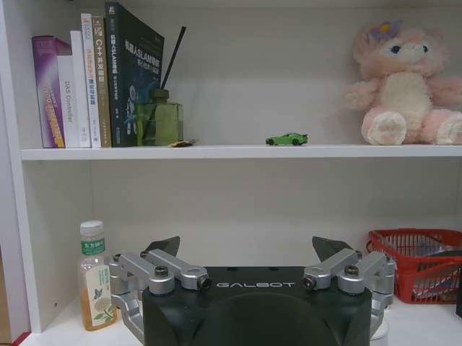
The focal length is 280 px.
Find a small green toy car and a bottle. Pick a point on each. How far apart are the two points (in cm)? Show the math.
Small green toy car: pixel (291, 138), depth ≈ 54.3 cm
Bottle: pixel (98, 311), depth ≈ 53.2 cm
Offset across the image ≈ 49.1 cm
Depth offset = 54.3 - 53.2 = 1.1 cm
Total distance = √(offset across the image² + depth offset²) = √(49.1² + 1.1²) = 49.1 cm
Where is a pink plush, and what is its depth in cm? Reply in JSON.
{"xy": [398, 94], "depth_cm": 58.2}
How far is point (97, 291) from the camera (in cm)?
52.7
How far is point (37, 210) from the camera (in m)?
0.522
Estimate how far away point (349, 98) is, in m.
0.610
